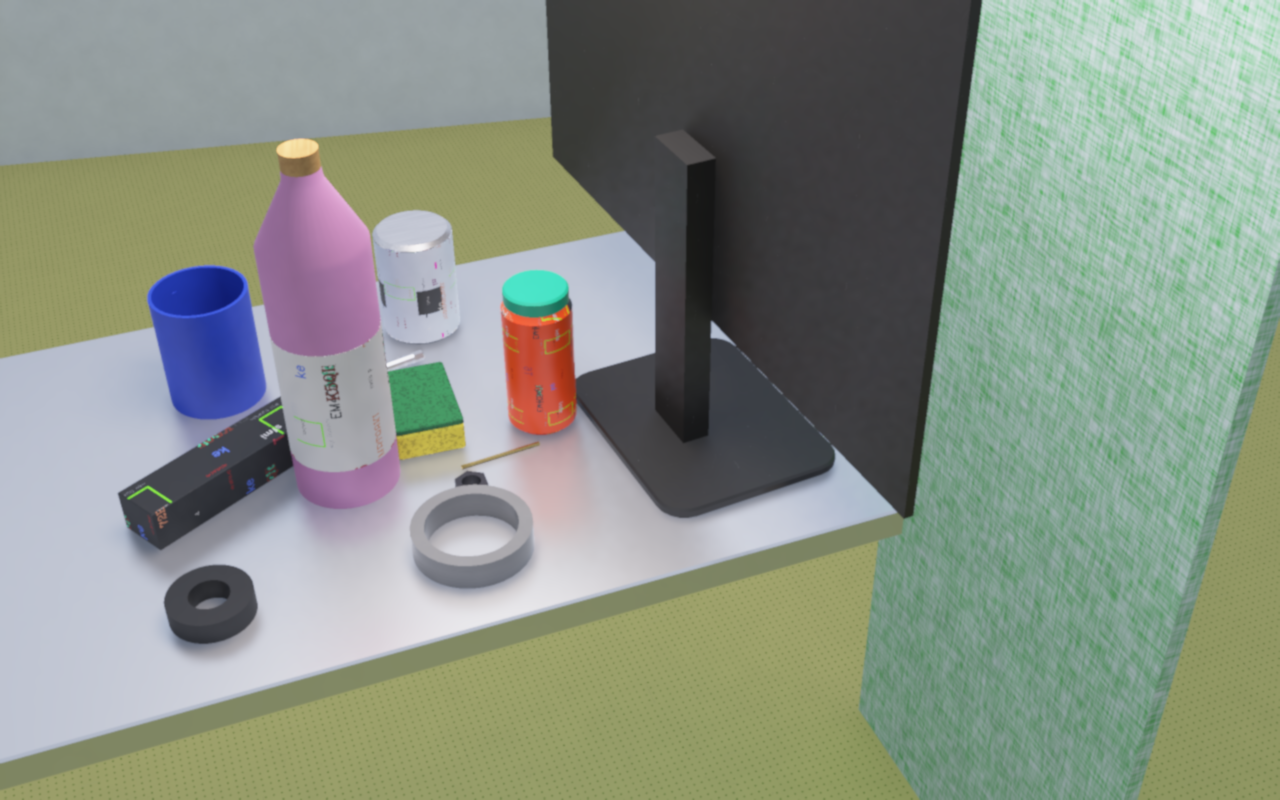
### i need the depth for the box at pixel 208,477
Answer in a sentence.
It's about 4.0 feet away.

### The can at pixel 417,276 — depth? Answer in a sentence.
The depth is 4.6 feet.

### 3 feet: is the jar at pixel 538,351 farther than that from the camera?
yes

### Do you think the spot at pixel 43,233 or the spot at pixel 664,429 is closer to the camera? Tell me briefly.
The spot at pixel 664,429, I think.

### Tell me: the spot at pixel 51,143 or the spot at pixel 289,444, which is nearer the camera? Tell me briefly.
Going with the spot at pixel 289,444.

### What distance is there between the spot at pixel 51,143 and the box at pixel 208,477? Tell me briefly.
About 9.3 feet, straight-line.

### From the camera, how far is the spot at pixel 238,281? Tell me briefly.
Somewhere near 4.4 feet.

